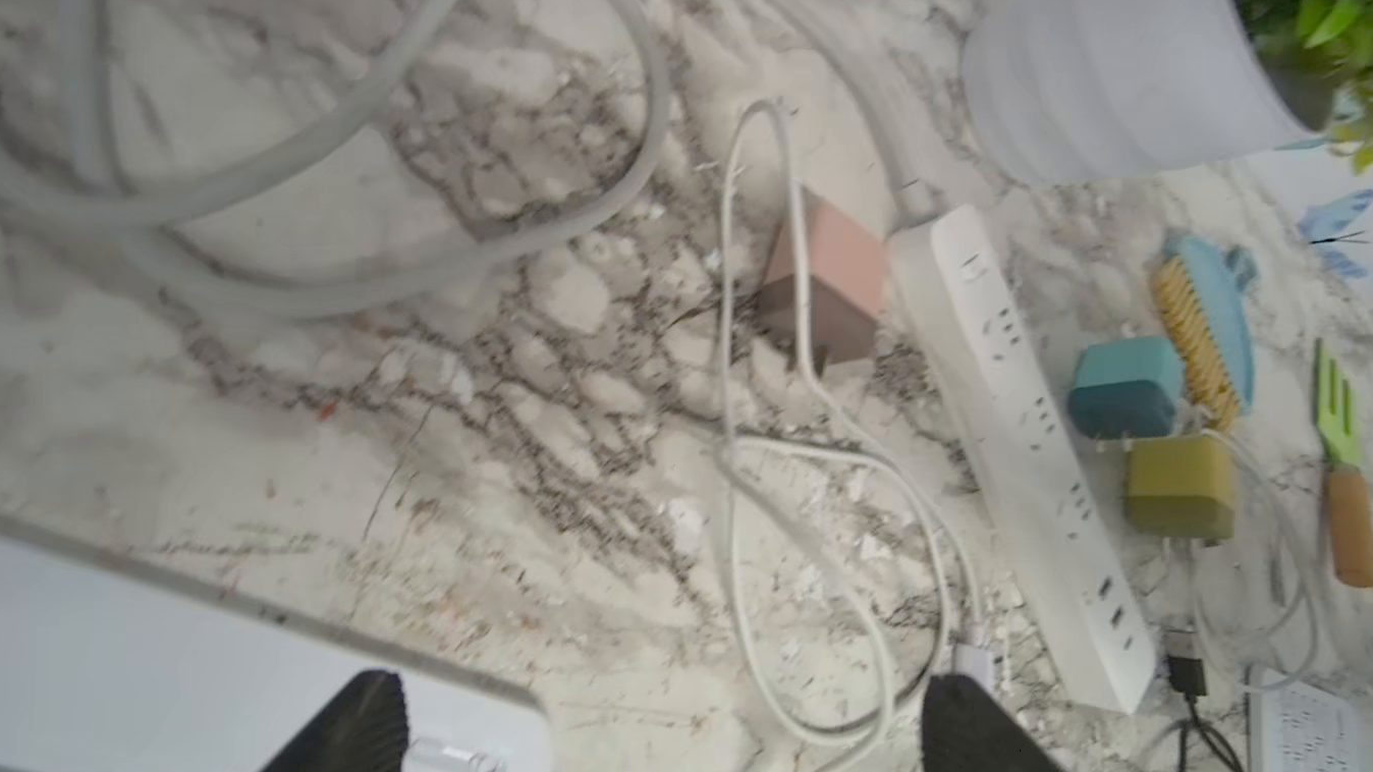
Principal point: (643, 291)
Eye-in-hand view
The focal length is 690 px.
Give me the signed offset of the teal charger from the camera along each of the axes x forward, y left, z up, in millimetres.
(339, -232, -39)
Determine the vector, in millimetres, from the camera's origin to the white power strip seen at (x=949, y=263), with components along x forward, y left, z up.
(285, -122, 18)
